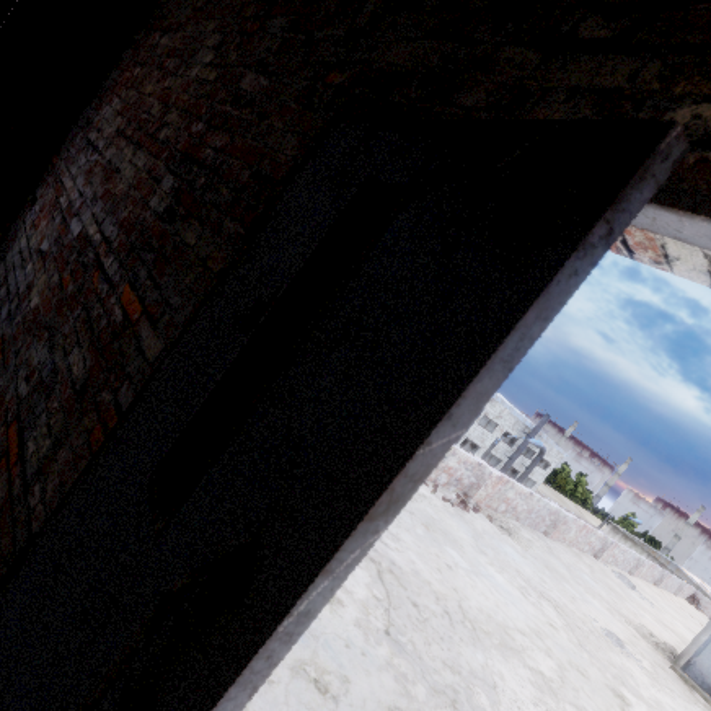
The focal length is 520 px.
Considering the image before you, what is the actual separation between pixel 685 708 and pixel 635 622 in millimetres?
3920

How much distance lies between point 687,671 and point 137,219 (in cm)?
1154

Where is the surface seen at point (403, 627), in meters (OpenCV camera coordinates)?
(0.37, 2.12, 3.99)

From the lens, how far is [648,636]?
10.6m

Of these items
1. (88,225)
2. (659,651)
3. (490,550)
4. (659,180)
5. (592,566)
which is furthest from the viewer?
(592,566)

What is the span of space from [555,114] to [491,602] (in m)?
5.99

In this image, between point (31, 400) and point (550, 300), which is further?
point (31, 400)

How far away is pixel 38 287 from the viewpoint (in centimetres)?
311

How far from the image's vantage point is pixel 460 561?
6531 millimetres

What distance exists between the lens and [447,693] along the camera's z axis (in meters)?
3.55

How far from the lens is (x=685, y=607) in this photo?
23.8 metres

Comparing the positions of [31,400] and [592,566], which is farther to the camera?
[592,566]

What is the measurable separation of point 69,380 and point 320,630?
2.16 m

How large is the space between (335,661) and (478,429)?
145 ft

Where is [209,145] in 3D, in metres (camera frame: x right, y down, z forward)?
(-0.63, -0.90, 2.28)

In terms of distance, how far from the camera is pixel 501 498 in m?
11.6

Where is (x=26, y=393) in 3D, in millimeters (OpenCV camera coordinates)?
(-1561, 186, 2478)

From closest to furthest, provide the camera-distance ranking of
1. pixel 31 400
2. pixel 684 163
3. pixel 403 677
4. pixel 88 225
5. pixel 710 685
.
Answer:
pixel 684 163
pixel 31 400
pixel 88 225
pixel 403 677
pixel 710 685

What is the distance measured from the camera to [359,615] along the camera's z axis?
146 inches

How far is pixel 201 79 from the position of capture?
274 centimetres

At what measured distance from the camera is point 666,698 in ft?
23.8

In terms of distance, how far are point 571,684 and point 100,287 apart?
5830 mm

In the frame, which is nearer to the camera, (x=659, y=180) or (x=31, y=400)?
(x=659, y=180)
